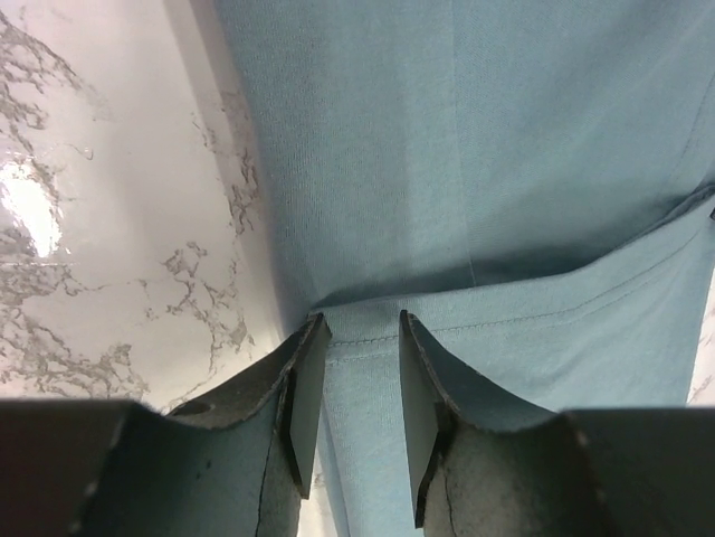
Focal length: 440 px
Prompt: Depth estimate for the surface at x=153, y=62, please.
A) 6.0 inches
B) 4.3 inches
Response: B)

Prompt: Is the surface at x=175, y=182 set back farther from the camera than the surface at x=430, y=272?
A) No
B) Yes
Response: A)

Prompt: If you measured straight from the surface at x=153, y=62 to the surface at x=647, y=99 with a ruler, what would you get?
A) 3.7 inches
B) 1.8 inches
C) 0.9 inches
D) 7.7 inches
Response: D)

Prompt: In this picture, how far from the camera is the surface at x=398, y=414?
A) 14.8 inches
B) 3.4 inches
C) 7.1 inches
Response: C)

